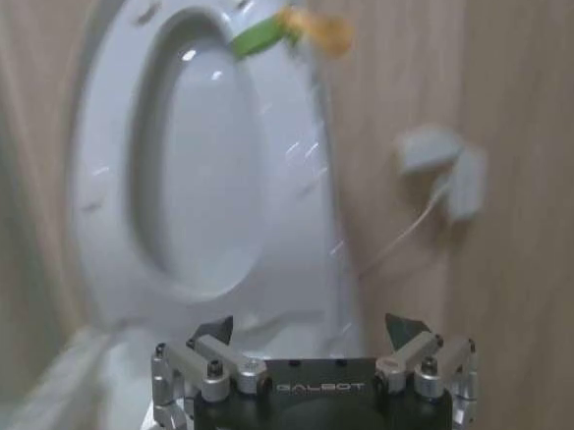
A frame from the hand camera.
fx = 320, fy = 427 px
Q: Give an estimate of the distance between the lid at pixel (193, 174) and pixel (346, 343).
A: approximately 0.301 m
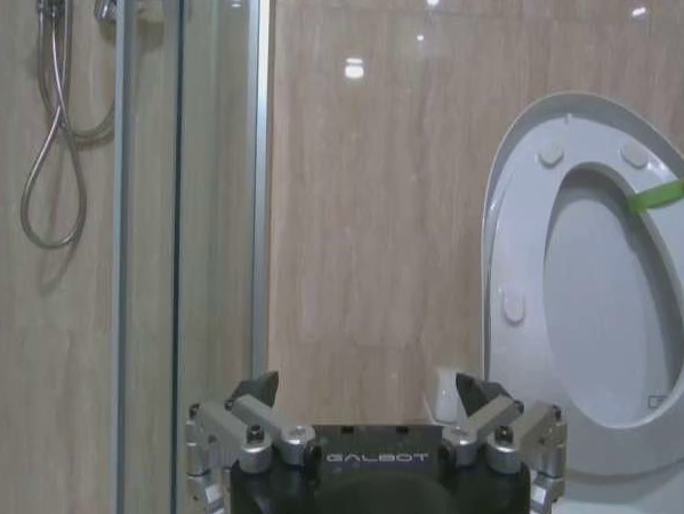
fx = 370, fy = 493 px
Q: Give an estimate of the distance between pixel (71, 390) and the lid at pixel (608, 296).
A: approximately 1.171 m
